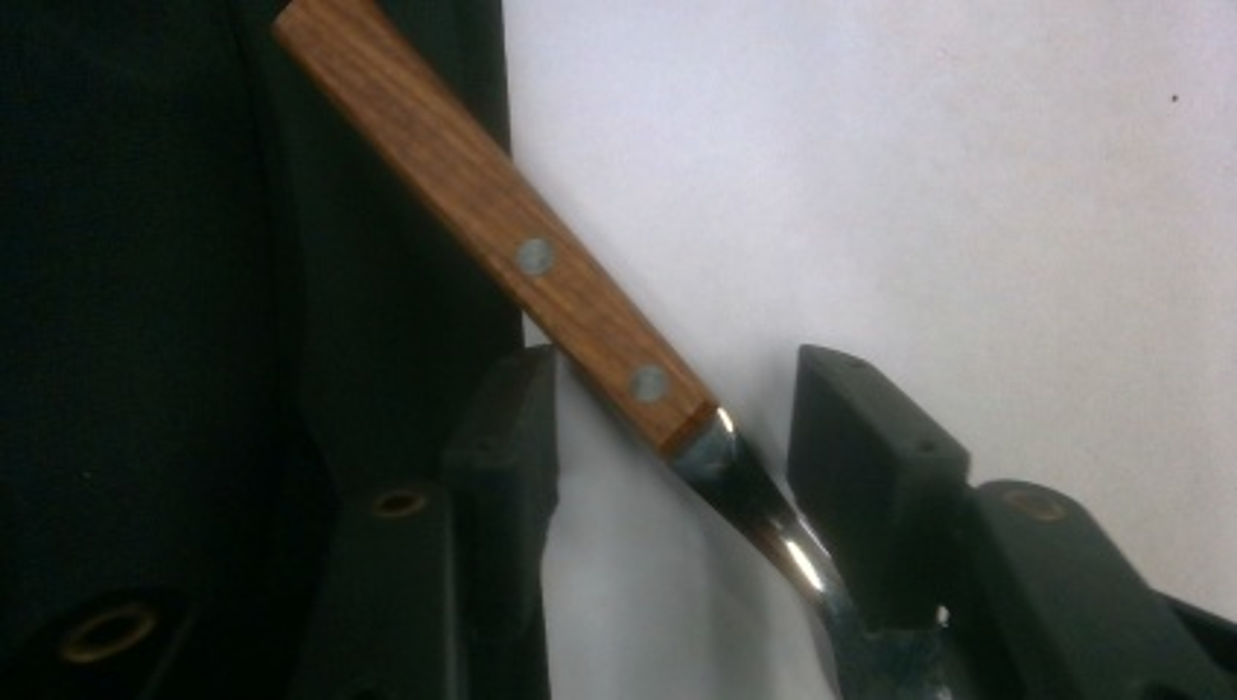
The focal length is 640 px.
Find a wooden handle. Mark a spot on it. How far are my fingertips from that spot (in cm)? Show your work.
Where the fingertips would meet: pixel (667, 386), depth ≈ 11.2 cm
Wooden handle: pixel (374, 80), depth ≈ 8.3 cm
Ahead = object depth - fingertip depth = 8.3 - 11.2 = -2.9 cm
Right of the fingertips ≈ -4.1 cm
Down from the fingertips ≈ -4.2 cm
Straight-line distance = sqrt(ahead^2 + right^2 + down^2) = sqrt((-2.9)^2 + (-4.1)^2 + (-4.2)^2) = 6.5 cm
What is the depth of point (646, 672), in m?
0.110
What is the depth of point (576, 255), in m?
0.085
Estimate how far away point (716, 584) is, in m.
0.110
